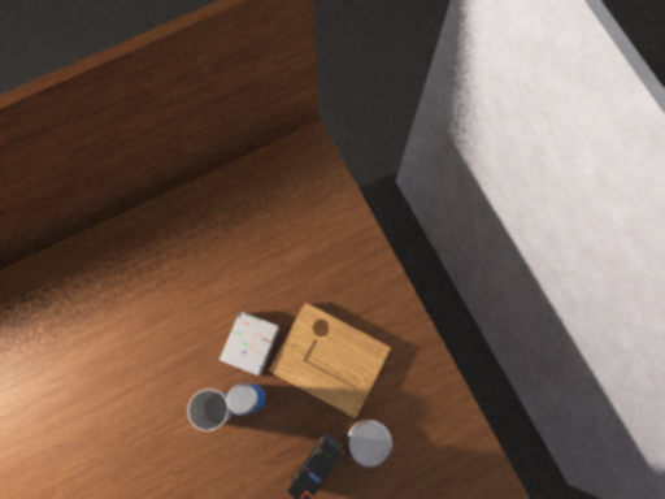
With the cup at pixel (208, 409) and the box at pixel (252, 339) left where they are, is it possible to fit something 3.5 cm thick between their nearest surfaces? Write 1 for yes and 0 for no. 1
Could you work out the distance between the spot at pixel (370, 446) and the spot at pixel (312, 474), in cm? 17.6 cm
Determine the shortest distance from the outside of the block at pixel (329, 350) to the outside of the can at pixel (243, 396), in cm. 3.5 cm
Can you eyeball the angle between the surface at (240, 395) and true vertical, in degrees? 90 deg
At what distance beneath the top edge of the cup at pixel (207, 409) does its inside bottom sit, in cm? 10.0 cm
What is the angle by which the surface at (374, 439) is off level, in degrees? 0 deg
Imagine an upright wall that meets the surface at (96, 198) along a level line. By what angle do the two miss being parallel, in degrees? 0 deg
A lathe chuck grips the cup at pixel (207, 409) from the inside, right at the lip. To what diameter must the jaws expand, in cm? 7.0 cm
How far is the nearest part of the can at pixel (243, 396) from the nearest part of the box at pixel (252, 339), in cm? 1.8 cm
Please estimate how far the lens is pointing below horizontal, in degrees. 77 deg
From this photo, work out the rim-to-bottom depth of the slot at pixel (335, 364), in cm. 0.4 cm
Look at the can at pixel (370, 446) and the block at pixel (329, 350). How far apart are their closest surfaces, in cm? 1.0 cm
